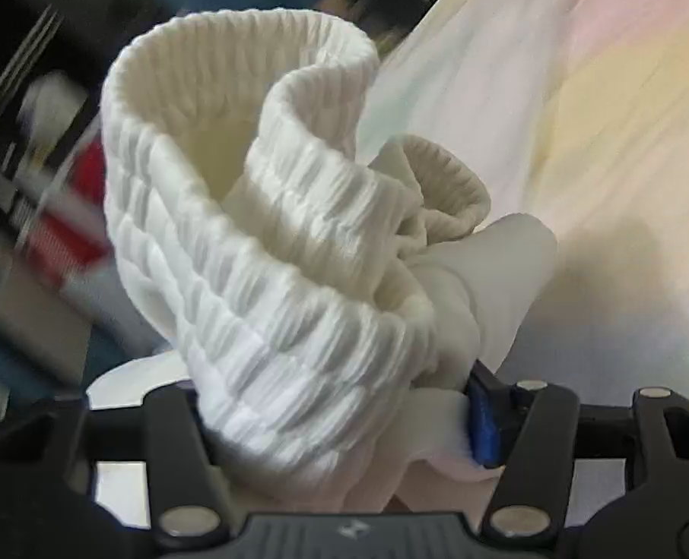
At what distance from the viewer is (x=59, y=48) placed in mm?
1761

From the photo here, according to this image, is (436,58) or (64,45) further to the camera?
(64,45)

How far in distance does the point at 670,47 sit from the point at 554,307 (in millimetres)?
239

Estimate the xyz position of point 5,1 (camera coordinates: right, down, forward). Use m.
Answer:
(-1.269, -0.998, 1.619)

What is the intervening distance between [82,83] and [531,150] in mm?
1914

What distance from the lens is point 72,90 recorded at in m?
1.848

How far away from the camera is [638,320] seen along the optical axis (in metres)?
0.287

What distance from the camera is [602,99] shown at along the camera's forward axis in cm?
39.7

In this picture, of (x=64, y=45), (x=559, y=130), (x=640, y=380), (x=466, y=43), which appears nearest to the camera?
(x=640, y=380)

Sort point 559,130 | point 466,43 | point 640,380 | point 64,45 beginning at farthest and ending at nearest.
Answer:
point 64,45 > point 466,43 > point 559,130 > point 640,380

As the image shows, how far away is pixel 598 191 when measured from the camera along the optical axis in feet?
1.164

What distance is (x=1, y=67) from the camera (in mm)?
1732

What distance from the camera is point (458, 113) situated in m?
0.513

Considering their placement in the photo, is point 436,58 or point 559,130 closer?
point 559,130

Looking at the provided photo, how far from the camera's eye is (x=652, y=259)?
300mm

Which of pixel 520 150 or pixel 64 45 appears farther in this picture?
pixel 64 45

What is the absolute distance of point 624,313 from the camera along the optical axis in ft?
0.969

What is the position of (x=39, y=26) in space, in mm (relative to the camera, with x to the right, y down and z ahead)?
(-1138, -906, 1704)

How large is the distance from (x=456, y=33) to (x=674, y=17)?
0.869 ft

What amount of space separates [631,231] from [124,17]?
193.5 cm

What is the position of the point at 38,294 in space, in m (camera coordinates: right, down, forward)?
(-0.821, 0.052, 1.355)

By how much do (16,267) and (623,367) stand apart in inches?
57.62

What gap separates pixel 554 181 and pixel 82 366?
4.231ft
